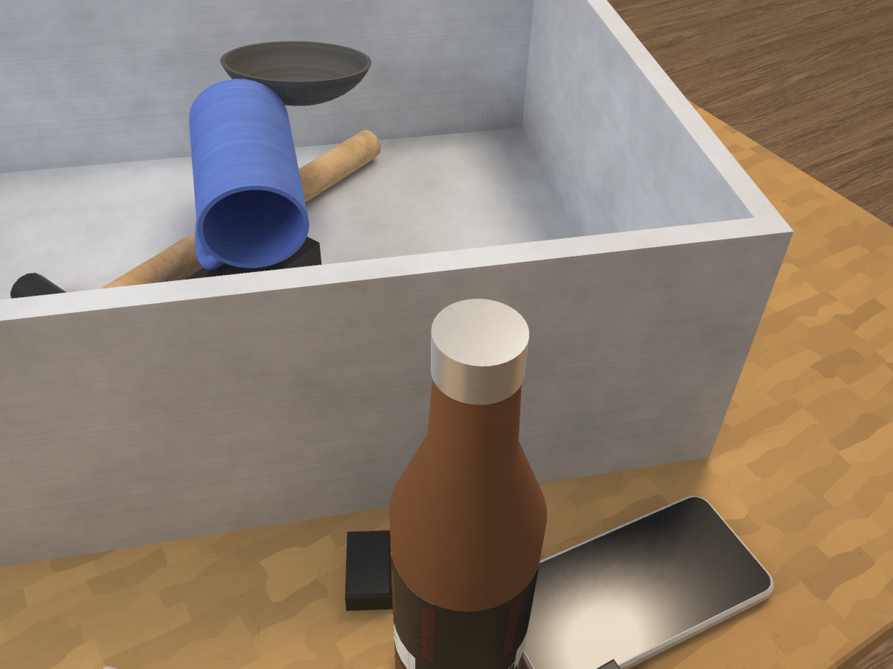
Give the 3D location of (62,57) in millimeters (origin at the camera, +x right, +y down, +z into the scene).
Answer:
(-295, -213, 668)

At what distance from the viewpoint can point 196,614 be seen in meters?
0.444

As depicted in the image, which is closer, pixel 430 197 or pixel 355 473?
pixel 355 473

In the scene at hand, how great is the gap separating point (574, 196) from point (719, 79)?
1.695 metres

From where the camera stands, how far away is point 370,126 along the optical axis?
76.2 centimetres

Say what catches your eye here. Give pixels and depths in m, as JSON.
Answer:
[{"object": "block", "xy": [368, 571], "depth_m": 0.447}, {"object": "bottle", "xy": [468, 502], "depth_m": 0.295}]

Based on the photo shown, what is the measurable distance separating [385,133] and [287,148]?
9.56 inches

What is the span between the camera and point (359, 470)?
0.466 m

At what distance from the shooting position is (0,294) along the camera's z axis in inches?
24.14

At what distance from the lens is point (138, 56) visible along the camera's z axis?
26.73 inches

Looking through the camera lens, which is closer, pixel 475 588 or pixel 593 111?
pixel 475 588

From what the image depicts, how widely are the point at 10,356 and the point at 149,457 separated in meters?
0.088

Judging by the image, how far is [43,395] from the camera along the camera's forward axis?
385mm

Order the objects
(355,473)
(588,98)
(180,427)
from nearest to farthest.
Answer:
(180,427) → (355,473) → (588,98)

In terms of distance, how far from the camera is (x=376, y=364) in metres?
0.413

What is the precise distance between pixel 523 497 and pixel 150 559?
10.01 inches

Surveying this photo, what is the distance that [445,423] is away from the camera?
279 millimetres

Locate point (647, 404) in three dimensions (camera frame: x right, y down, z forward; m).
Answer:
(0.110, 0.038, 0.477)
